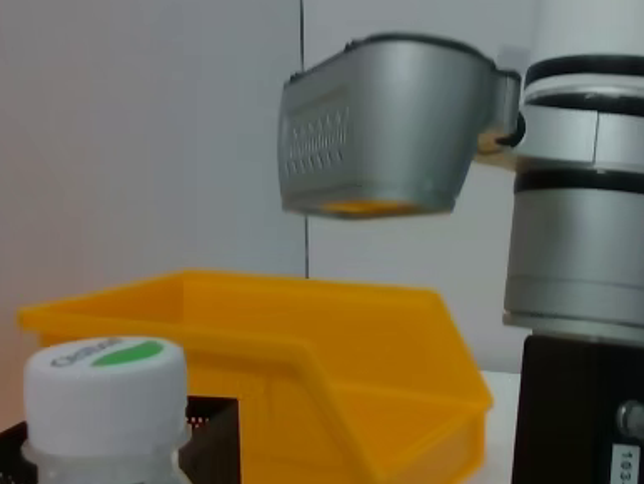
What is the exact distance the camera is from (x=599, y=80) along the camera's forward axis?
0.322 meters

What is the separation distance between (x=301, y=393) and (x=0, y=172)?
0.255 metres

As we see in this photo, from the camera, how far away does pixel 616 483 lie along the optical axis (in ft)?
1.067

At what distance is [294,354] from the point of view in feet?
1.523

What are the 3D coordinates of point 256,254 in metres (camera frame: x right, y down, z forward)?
(-0.056, 0.011, 0.867)

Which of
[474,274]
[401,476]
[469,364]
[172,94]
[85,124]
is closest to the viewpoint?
[401,476]

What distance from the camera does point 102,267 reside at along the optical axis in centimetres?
69.5

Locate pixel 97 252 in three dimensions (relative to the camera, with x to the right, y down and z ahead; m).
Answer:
(-0.149, 0.007, 0.689)

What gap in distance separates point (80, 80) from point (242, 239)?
0.224m

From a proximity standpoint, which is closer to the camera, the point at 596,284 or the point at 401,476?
the point at 596,284

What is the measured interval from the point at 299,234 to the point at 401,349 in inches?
14.30

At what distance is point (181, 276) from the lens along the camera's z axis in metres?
0.655

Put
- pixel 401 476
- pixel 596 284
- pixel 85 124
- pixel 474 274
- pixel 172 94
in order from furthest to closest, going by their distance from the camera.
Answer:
1. pixel 474 274
2. pixel 172 94
3. pixel 85 124
4. pixel 401 476
5. pixel 596 284

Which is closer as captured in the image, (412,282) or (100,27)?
(100,27)

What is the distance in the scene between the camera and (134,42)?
716 millimetres

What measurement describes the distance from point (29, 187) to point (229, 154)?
0.728 ft

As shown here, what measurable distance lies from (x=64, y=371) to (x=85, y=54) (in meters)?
0.497

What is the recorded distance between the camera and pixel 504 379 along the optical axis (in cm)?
84.0

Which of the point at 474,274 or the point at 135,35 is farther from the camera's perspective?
the point at 474,274

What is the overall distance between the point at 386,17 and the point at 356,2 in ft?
0.105

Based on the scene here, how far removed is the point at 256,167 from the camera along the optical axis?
863mm

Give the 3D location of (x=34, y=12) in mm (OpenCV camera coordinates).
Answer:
(-174, -140, 632)

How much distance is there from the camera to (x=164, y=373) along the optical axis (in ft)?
0.708
